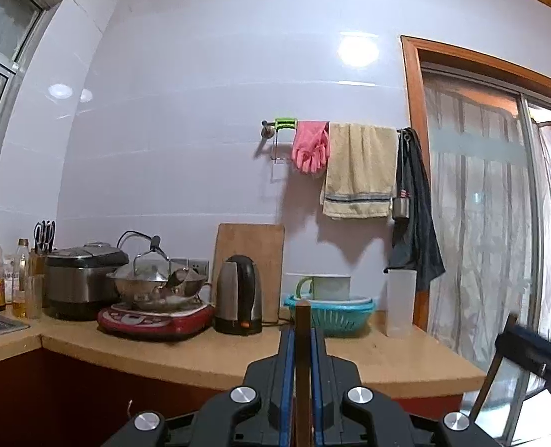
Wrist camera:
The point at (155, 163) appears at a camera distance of 127.3 centimetres.
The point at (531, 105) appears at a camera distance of 124.2 centimetres.
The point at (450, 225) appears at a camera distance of 129.6 centimetres.
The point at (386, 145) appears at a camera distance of 107.6 centimetres.
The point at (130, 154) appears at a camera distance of 130.0 centimetres.
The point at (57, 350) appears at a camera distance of 62.0 centimetres.
